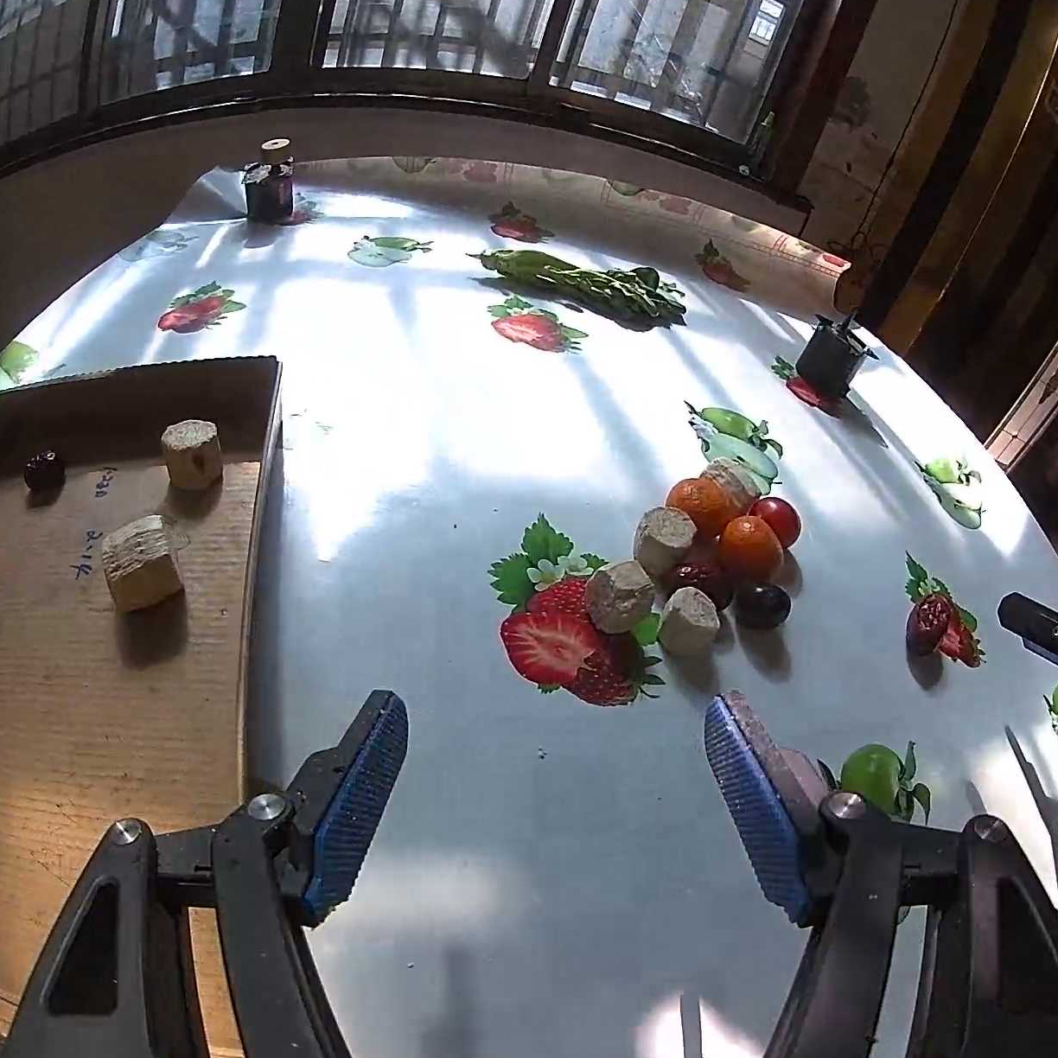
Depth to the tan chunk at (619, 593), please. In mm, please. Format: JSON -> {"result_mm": 208}
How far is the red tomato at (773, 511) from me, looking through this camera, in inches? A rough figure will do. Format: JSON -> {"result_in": 10}
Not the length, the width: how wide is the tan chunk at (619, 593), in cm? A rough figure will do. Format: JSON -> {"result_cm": 3}
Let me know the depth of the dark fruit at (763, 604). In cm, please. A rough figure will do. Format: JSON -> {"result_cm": 23}
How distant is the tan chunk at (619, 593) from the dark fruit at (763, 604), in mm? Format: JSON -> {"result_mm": 74}
